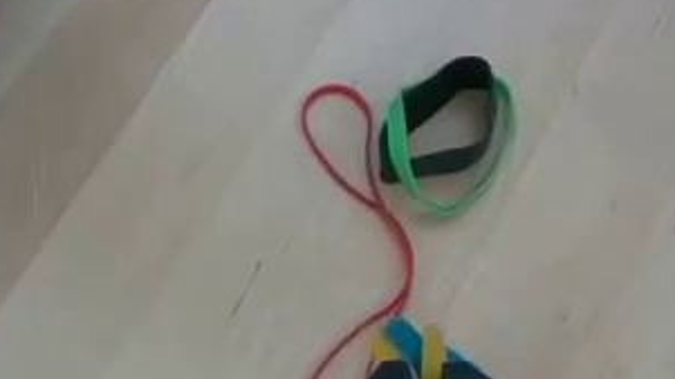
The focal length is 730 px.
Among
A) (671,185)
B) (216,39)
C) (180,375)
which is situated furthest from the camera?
(216,39)

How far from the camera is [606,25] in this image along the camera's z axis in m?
0.291

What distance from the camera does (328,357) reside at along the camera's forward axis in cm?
24.8

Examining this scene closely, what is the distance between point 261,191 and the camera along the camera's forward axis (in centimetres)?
27.0

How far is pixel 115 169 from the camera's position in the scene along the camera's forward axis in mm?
274

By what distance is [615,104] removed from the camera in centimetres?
27.9

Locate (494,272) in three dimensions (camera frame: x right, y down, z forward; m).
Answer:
(0.056, 0.030, 0.258)

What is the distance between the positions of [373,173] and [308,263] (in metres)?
0.042

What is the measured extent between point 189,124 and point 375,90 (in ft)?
0.235

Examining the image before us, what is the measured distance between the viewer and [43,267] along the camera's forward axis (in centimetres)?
26.1

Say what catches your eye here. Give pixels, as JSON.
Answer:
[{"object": "red band", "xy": [409, 263]}]

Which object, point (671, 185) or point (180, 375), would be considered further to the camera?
point (671, 185)

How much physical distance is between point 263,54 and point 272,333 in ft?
0.356

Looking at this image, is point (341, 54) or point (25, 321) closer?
point (25, 321)

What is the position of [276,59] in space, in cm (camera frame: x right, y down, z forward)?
(-2.3, -4.9, 28.8)

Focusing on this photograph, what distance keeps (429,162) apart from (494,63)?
0.181 feet

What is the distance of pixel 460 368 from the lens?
0.334 feet

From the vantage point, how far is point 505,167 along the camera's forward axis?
10.69 inches
